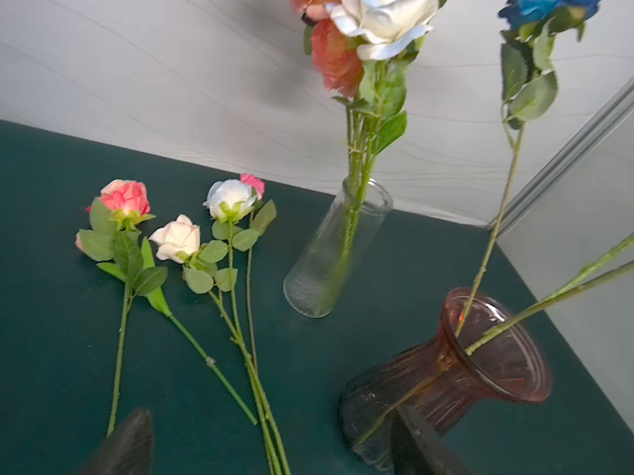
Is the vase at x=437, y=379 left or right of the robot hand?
Right.
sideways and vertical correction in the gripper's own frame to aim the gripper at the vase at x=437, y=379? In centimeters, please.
Right: 14.6 cm, down: 14.5 cm.
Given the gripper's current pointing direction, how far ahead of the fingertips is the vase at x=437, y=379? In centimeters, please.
14.8 cm.
